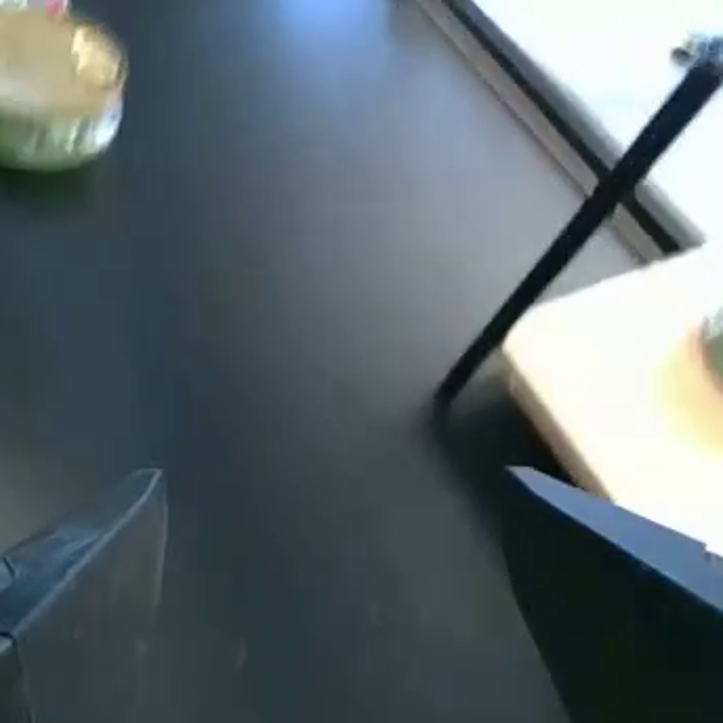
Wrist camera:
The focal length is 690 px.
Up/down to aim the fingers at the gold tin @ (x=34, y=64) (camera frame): Up.
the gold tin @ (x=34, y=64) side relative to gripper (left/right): Left.
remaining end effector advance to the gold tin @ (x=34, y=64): 27.0 cm.
